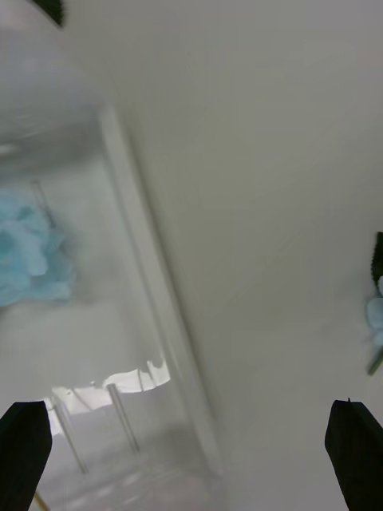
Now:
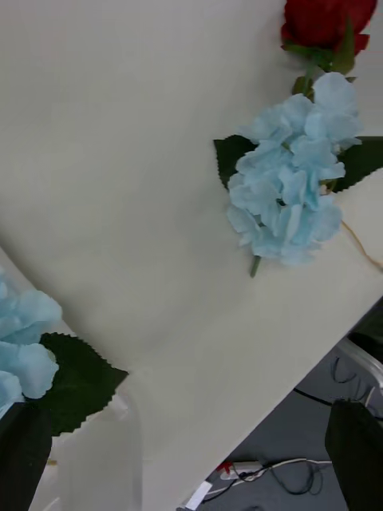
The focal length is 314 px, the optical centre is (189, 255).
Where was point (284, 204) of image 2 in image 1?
out of view
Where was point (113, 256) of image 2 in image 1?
[252, 316]
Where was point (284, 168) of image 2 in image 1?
out of view
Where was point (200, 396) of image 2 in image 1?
[278, 479]
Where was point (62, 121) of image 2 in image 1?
[254, 182]
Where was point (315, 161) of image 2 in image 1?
out of view
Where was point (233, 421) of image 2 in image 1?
out of view
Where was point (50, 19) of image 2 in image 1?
[276, 93]
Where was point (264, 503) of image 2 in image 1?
out of view
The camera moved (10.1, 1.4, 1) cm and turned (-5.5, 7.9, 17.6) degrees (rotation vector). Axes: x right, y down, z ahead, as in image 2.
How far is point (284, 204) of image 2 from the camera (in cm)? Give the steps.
Same point in image 1: out of view, so can't triangulate
Depth ~ 27.5 cm
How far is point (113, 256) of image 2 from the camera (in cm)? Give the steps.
Same point in image 1: (252, 316)
Lens distortion: small
Corrected for the turn = (252, 316) rotated by (5.5, -7.9, -17.6) degrees = (218, 270)
Parallax in x = 218 - 113 = 105 px
Pixels from centre = 218 - 189 = 29 px
Depth = (focal length * move right - pixels from centre * move ahead) / parallax = (314 * 10.1 - 29 * 1) / 105 = (3171.4 - 29) / 105 = 3142.4 / 105 = 29.9 cm
